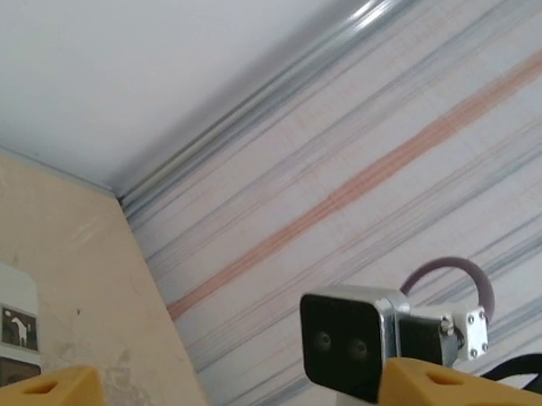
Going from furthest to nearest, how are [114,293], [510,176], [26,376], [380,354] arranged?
[510,176] → [114,293] → [26,376] → [380,354]

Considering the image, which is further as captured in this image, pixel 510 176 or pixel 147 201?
pixel 147 201

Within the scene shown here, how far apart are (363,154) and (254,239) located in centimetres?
24.3

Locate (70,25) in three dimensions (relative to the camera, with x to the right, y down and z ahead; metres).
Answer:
(-0.278, -0.247, 0.597)

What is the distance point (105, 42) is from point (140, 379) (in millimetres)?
491

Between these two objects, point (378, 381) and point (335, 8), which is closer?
point (378, 381)

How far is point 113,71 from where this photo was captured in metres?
0.70

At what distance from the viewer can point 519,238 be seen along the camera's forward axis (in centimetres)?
67.9

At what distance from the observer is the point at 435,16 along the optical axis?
80.1cm

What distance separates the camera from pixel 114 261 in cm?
69.2

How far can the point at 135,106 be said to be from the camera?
793 millimetres

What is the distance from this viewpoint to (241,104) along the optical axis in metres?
0.87

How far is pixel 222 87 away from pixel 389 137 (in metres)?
0.34

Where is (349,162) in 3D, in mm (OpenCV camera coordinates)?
(134, -70, 786)

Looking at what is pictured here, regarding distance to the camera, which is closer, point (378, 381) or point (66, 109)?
point (378, 381)

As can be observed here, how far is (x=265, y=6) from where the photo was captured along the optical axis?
76.7 cm

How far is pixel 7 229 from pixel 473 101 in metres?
0.72

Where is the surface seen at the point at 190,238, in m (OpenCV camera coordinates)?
(-0.156, 0.068, 0.845)

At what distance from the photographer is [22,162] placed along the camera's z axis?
2.095ft

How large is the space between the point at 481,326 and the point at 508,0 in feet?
2.48

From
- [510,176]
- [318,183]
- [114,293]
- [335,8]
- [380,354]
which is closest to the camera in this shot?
[380,354]

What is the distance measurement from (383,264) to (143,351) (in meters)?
0.40

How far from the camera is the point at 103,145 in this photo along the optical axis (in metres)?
0.83
